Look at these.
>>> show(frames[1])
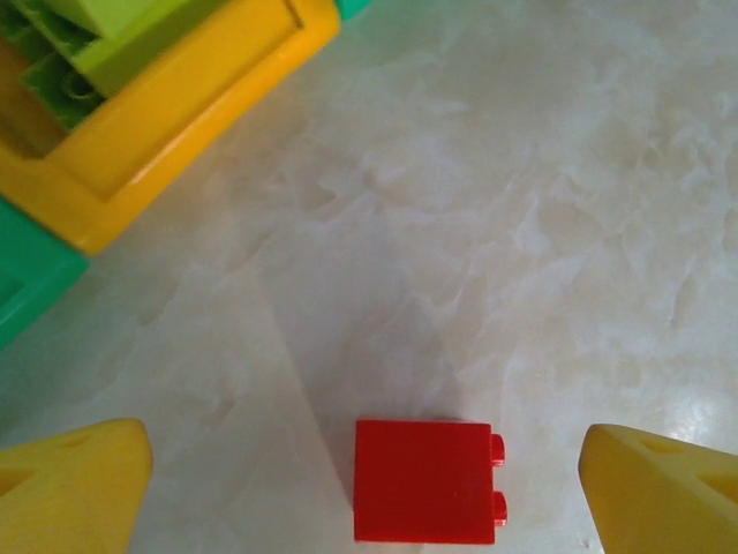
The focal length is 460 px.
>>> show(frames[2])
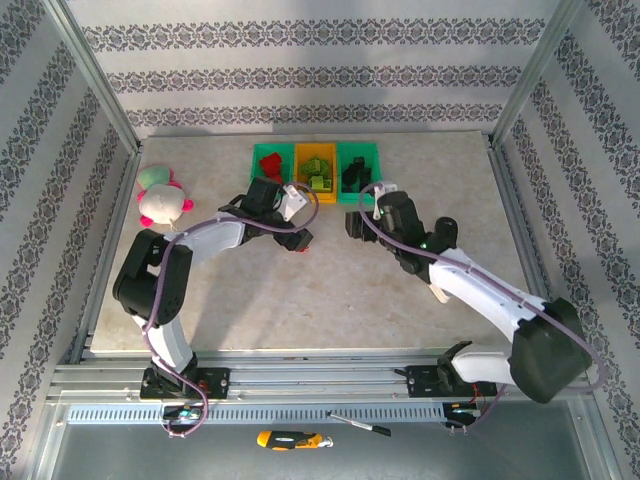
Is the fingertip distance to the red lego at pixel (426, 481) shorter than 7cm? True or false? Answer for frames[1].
true
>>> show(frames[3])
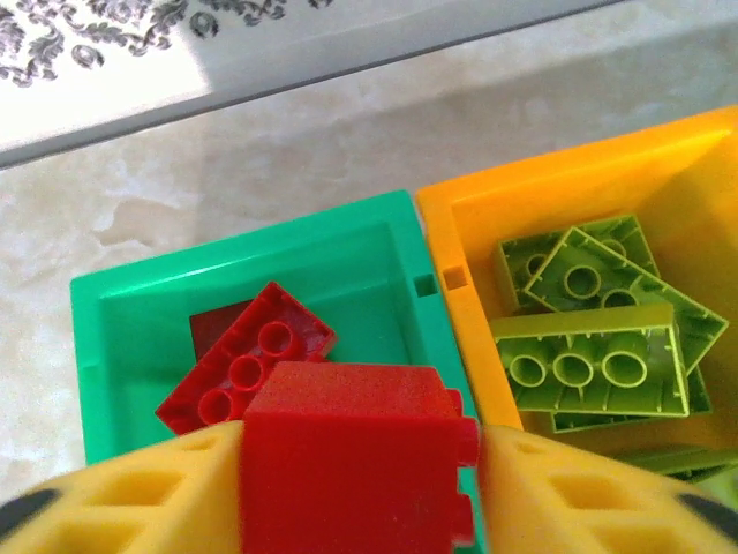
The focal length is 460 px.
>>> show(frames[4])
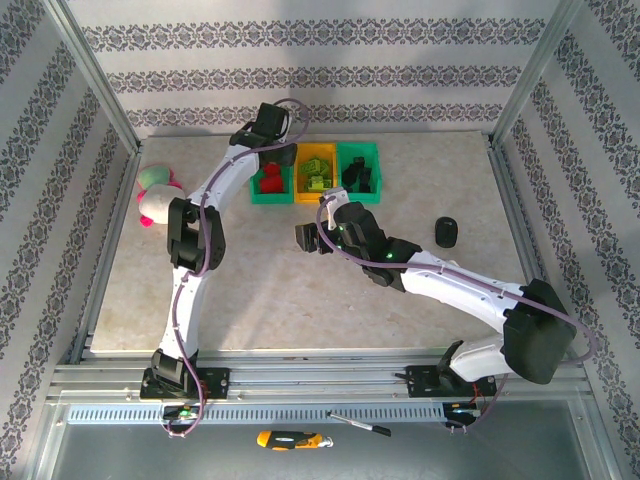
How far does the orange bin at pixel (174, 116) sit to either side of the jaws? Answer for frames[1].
6.1cm left
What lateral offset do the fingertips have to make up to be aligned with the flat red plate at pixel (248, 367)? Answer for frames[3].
4.3cm left
